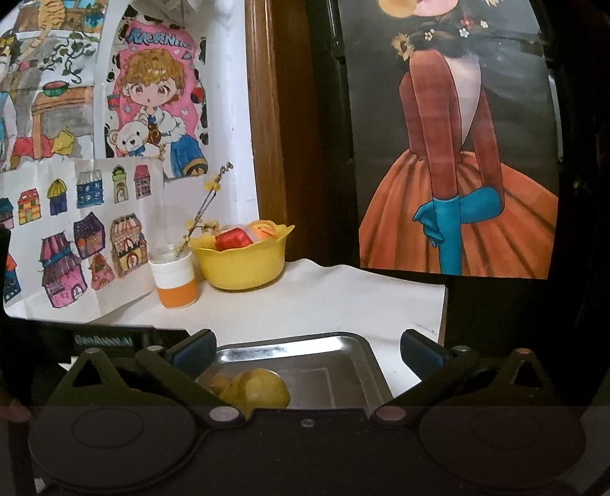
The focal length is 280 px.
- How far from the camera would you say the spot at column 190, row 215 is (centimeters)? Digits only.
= 56.7
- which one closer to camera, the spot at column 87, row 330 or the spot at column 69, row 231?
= spot at column 87, row 330
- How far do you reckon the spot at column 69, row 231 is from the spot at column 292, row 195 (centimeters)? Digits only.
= 48.3
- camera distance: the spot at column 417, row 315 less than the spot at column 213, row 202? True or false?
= true
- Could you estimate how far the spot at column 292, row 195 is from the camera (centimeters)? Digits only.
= 65.9
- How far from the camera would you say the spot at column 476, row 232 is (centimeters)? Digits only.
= 67.3
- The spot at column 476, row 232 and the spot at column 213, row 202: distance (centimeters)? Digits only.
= 68.0
